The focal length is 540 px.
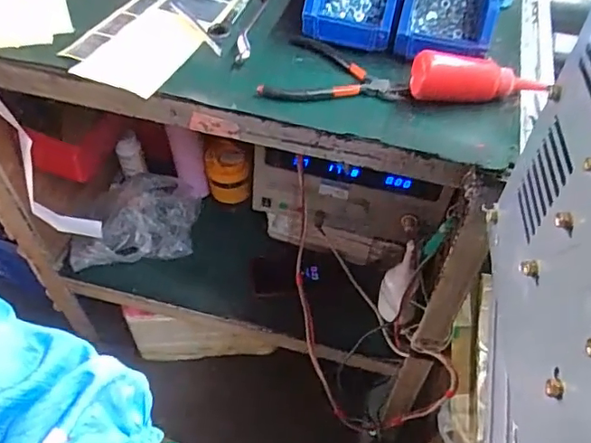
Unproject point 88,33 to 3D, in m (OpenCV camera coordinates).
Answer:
(-0.239, -0.216, 0.622)

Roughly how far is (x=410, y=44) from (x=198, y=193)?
0.565 m

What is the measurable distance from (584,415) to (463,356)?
0.626 meters

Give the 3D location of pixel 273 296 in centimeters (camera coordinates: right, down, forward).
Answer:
(-3.8, 12.9, 92.3)

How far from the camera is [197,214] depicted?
1.015m

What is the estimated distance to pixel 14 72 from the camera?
0.593 m

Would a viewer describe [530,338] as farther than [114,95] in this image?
No

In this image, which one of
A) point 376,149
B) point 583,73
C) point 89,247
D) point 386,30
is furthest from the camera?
point 89,247

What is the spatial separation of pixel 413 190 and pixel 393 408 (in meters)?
0.386

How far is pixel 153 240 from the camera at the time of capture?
3.253ft

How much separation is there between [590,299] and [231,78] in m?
0.422

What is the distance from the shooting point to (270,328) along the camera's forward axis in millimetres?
896

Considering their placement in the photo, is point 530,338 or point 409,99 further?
point 409,99

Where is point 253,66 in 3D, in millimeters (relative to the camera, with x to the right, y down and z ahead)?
(-48, -176, 614)

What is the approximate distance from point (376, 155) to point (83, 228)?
0.507m

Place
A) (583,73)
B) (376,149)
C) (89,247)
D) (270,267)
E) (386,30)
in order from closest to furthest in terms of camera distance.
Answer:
(583,73) < (376,149) < (386,30) < (89,247) < (270,267)

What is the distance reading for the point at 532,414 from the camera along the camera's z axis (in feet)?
1.205

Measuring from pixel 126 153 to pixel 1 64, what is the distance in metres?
0.457

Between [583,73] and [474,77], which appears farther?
[474,77]

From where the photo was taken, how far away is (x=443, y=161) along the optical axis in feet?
1.708

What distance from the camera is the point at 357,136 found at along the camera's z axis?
1.723 feet

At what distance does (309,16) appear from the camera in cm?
62.7

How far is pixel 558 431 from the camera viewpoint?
34.9cm
